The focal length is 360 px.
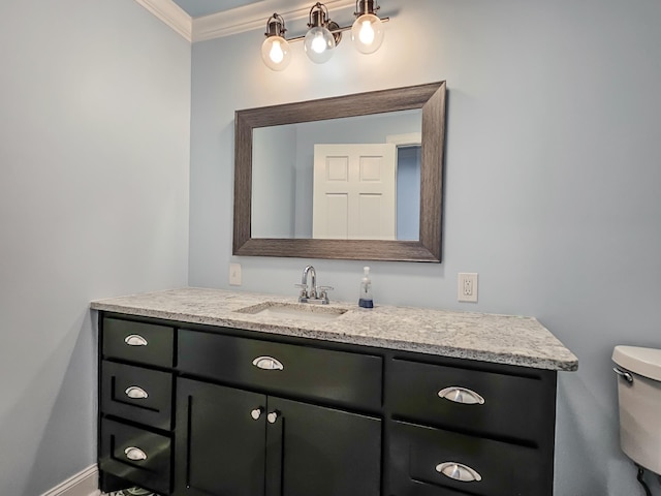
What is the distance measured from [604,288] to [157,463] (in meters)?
1.92

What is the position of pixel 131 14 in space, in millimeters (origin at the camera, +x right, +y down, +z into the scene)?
(-976, -1143, 1750)

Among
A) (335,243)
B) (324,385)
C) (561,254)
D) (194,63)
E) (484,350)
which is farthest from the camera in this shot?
(194,63)

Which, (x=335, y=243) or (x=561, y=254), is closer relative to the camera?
(x=561, y=254)

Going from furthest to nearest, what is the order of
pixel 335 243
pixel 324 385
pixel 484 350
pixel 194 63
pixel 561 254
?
1. pixel 194 63
2. pixel 335 243
3. pixel 561 254
4. pixel 324 385
5. pixel 484 350

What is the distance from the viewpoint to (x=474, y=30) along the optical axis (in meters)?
1.54

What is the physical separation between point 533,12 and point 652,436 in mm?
1616

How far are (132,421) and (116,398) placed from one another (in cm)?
13

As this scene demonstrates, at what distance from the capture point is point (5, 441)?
51.9 inches

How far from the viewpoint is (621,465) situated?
135 centimetres

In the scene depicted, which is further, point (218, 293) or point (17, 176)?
point (218, 293)

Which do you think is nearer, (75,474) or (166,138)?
(75,474)

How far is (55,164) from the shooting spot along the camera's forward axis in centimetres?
145

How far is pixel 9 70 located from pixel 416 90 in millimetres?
1587

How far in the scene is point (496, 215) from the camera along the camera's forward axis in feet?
4.97

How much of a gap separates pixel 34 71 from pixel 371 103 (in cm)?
137

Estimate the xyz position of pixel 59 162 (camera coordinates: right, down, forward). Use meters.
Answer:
(-1.11, -0.35, 1.46)

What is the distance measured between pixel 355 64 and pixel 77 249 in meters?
1.53

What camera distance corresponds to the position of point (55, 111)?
144 centimetres

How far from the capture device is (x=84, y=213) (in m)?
1.56

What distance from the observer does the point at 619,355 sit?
1.27 metres

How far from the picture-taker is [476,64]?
5.05ft

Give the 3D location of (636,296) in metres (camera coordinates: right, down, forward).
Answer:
(1.15, 0.18, 1.34)
